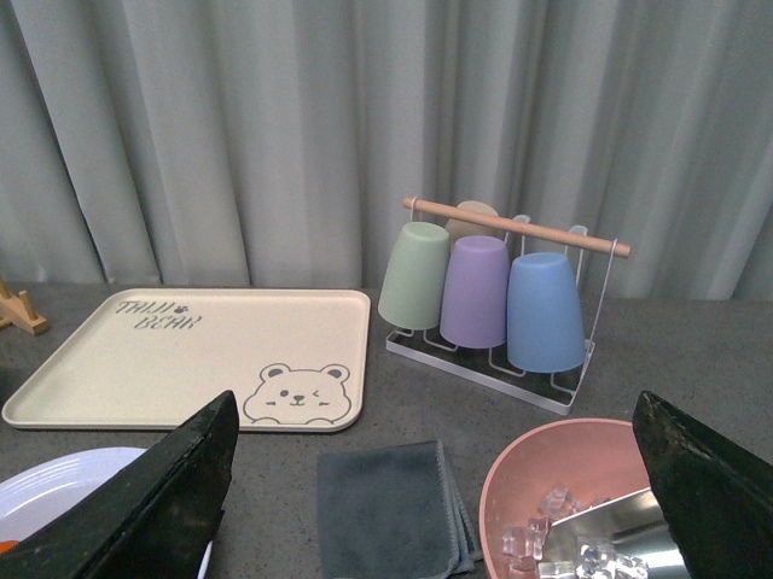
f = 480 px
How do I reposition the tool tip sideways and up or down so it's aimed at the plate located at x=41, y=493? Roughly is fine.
Left: 297 millimeters, down: 273 millimeters

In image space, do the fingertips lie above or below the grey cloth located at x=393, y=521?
Above

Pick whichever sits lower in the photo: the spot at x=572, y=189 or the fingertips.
The fingertips

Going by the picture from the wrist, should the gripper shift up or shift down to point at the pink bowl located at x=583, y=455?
Down

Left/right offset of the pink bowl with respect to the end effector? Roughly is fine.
Right: 147 millimeters

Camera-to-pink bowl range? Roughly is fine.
Around 380 millimeters

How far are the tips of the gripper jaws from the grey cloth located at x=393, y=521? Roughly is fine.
Around 337 millimeters

